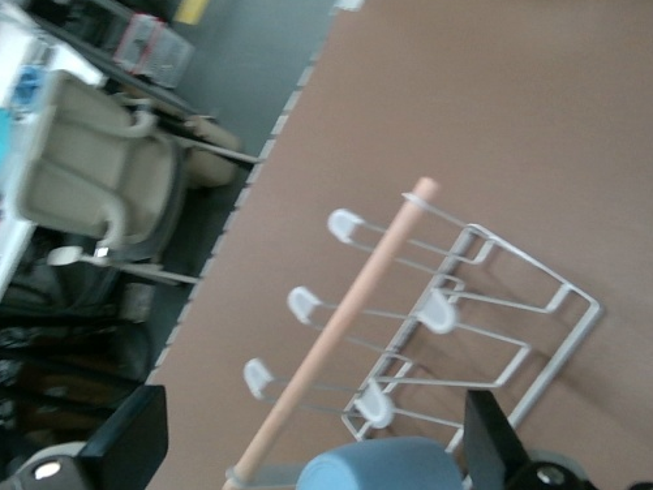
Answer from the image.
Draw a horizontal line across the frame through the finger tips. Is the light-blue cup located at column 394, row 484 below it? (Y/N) Y.
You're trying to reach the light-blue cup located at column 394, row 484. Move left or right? I'm going with right.
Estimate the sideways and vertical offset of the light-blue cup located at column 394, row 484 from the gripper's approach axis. It's 3.8 cm right and 10.3 cm down in the gripper's frame.
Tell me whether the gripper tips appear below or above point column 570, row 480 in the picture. In the picture, the gripper tips are above point column 570, row 480.
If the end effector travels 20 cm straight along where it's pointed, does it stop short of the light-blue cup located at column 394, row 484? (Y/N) N
